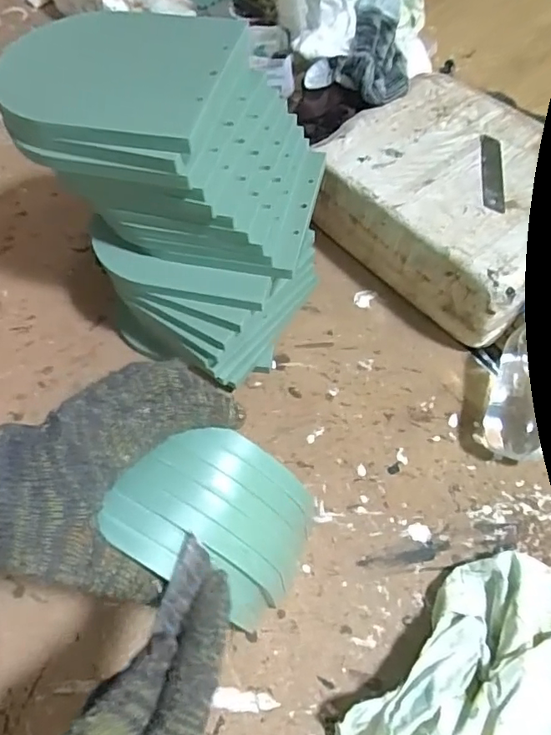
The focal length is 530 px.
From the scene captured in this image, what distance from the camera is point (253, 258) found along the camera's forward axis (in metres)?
0.425

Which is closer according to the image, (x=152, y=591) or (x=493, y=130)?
(x=152, y=591)

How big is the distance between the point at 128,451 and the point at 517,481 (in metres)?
0.344

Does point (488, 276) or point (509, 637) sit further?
point (488, 276)

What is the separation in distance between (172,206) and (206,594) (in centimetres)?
27.4

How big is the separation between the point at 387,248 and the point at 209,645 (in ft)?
1.289

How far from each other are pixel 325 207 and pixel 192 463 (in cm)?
36.2

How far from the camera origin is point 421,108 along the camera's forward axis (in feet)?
1.800

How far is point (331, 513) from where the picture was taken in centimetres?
45.2

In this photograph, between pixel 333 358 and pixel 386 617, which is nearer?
pixel 386 617

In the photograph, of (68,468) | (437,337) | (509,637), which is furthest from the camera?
(437,337)

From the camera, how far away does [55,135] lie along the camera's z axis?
14.67 inches

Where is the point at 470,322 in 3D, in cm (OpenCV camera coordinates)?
(17.9, -4.1, 48.7)

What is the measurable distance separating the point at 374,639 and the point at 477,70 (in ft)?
2.325

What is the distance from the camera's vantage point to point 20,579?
42.7 centimetres

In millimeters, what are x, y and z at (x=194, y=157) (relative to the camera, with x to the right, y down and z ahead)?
(-55, -142, 360)

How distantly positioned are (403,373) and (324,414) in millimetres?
89

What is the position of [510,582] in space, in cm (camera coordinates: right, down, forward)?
(17.5, 16.0, 39.5)

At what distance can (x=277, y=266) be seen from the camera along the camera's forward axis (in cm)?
42.9

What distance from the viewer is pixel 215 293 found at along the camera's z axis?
0.437m

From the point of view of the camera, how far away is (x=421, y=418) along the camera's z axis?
492 mm

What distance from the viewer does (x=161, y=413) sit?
0.923ft

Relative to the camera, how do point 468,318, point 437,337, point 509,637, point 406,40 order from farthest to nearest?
point 406,40, point 437,337, point 468,318, point 509,637
